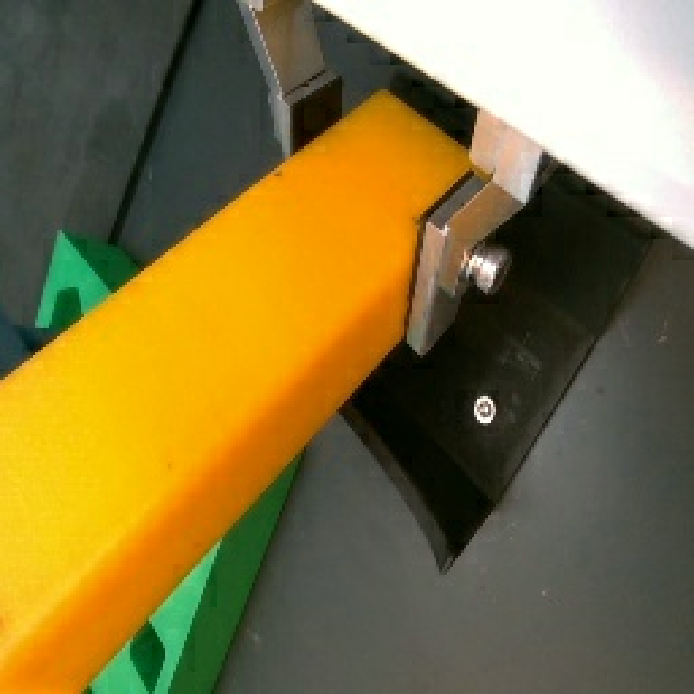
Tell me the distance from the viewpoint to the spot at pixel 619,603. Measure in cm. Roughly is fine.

17 cm

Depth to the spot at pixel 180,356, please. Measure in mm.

107 mm

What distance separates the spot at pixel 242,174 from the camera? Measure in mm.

293 mm

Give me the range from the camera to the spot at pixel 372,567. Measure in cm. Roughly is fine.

23 cm

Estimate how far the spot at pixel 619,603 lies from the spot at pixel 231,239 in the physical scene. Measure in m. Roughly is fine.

0.19 m

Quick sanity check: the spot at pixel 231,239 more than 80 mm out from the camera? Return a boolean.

True

